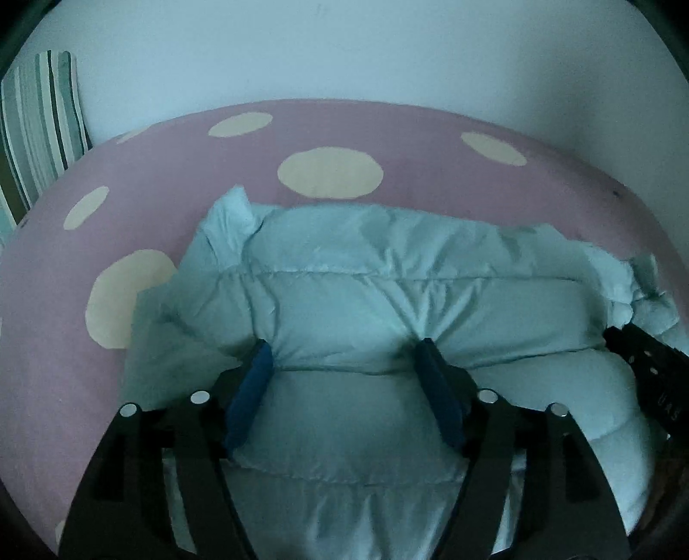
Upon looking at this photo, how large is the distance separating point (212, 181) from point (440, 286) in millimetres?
246

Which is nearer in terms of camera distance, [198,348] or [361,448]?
[361,448]

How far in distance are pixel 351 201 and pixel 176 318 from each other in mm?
163

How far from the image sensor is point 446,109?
0.445 metres

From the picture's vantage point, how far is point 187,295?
0.140 m

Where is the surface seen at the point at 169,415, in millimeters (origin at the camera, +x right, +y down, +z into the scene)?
(-58, 43, 65)

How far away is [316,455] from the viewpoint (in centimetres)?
9.1

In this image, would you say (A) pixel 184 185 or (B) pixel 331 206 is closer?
(B) pixel 331 206

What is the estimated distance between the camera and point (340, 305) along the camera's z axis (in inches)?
5.36

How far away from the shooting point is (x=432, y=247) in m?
0.156

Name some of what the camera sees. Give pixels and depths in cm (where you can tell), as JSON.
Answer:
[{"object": "striped pillow", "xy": [39, 121]}, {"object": "pale mint quilted puffer jacket", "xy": [388, 280], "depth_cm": 14.6}, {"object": "white wall", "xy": [345, 52]}]

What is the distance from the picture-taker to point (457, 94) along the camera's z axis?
0.416m

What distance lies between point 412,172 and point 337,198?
0.092 meters

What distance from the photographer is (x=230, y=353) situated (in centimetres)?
12.2

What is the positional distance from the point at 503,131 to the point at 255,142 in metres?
0.439

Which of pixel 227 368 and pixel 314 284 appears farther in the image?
pixel 314 284

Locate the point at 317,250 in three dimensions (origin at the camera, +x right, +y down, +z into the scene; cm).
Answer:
(-1.6, -2.1, 15.6)

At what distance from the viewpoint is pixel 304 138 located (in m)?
0.297
